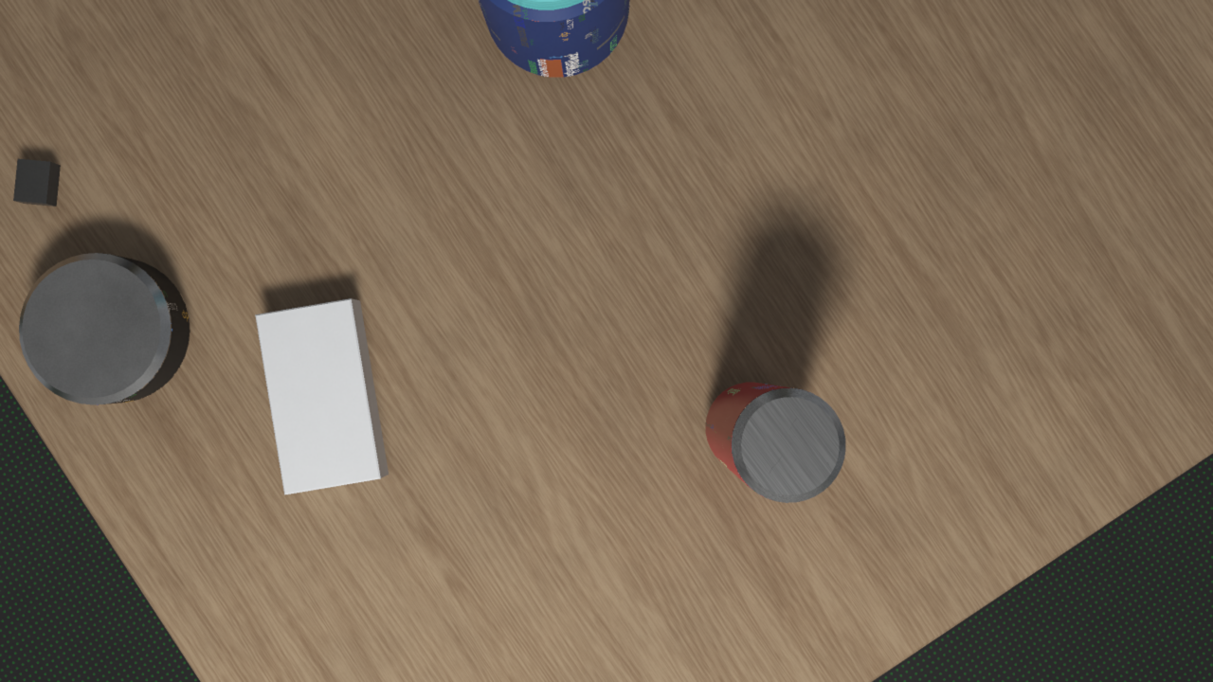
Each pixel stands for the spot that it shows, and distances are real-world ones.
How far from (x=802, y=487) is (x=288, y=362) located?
0.974ft

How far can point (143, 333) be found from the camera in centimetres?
57.4

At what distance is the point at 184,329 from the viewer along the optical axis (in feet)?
1.956

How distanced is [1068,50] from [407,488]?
46.8 centimetres

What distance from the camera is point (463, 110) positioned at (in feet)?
2.005

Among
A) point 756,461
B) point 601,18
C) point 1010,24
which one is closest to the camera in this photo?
point 756,461

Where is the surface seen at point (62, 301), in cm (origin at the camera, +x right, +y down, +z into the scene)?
(-30.2, -2.2, 57.4)

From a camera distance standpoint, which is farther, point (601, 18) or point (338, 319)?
point (338, 319)

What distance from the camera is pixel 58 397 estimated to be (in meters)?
0.608

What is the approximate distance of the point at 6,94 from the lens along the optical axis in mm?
612

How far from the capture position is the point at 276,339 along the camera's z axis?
585mm

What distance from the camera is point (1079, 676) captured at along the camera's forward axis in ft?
4.684

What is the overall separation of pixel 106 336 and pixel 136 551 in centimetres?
13.0

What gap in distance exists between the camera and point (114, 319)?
574mm

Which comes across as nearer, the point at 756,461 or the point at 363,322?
the point at 756,461

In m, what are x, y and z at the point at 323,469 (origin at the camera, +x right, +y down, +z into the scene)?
(-0.160, 0.073, 0.584)

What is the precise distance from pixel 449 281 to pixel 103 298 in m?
0.190
